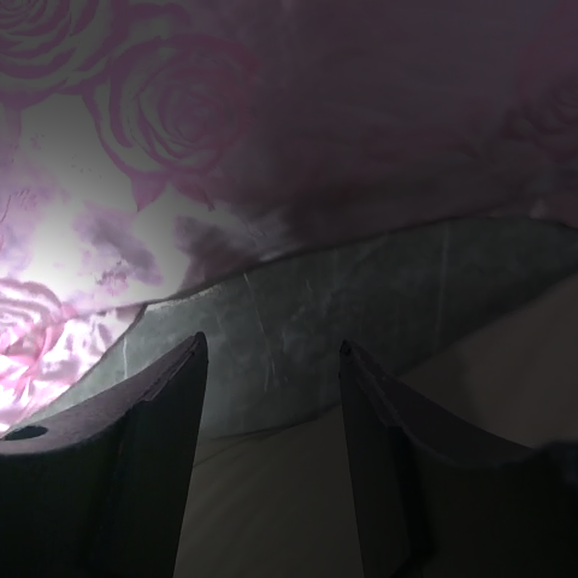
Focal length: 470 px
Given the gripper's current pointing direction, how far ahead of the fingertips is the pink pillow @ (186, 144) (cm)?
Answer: 18.1 cm
